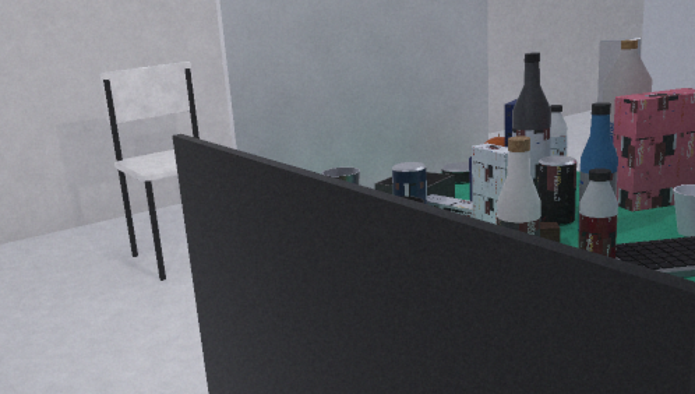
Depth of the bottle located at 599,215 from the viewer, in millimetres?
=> 1083
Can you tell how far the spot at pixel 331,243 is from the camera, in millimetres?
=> 953
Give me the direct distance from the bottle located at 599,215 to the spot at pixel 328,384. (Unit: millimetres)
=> 476
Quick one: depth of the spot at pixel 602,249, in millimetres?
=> 1096
